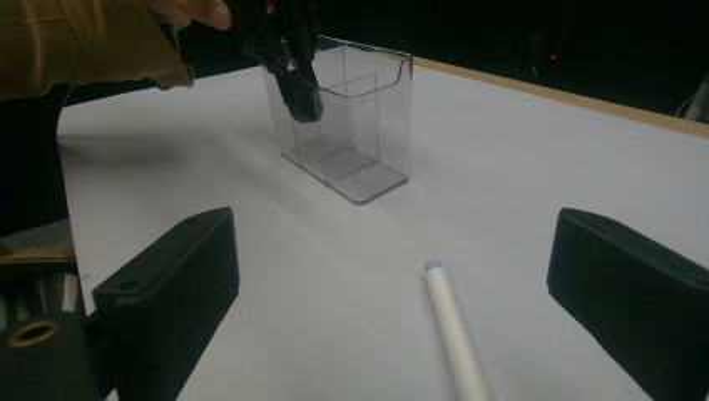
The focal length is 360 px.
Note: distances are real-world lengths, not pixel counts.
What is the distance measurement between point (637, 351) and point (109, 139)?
48.3 cm

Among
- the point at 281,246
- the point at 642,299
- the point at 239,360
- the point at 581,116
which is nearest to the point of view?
the point at 642,299

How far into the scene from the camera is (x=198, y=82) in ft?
1.940

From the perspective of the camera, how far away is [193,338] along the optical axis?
0.069m

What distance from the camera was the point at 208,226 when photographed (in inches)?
3.03

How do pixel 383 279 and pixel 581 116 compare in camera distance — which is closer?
pixel 383 279

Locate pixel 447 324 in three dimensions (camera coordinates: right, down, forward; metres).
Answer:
(0.045, 0.061, 0.177)

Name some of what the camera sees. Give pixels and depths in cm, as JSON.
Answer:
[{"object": "box", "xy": [360, 126], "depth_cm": 24.7}, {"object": "pen", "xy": [452, 333], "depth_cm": 17.3}]

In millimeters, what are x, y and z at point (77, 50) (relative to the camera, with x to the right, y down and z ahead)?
(-221, -119, 288)

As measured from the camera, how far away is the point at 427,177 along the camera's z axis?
313 mm

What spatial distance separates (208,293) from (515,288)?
18.3 cm

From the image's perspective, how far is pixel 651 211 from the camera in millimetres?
258

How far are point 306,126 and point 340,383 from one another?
0.191 metres

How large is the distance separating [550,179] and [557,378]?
0.607ft

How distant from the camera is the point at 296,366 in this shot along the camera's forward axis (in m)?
0.172

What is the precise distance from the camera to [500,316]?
0.625 ft

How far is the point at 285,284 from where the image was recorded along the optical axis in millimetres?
216

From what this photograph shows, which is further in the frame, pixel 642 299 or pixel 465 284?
pixel 465 284
